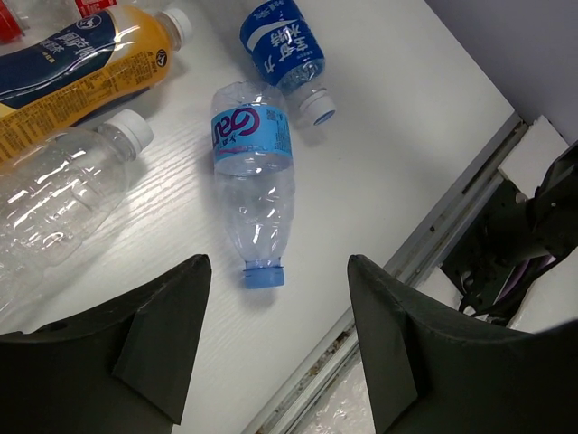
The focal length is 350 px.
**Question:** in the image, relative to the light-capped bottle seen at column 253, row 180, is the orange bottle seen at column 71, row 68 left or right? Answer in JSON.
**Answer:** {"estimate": "left"}

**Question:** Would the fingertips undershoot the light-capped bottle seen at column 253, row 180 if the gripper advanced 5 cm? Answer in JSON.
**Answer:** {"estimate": true}

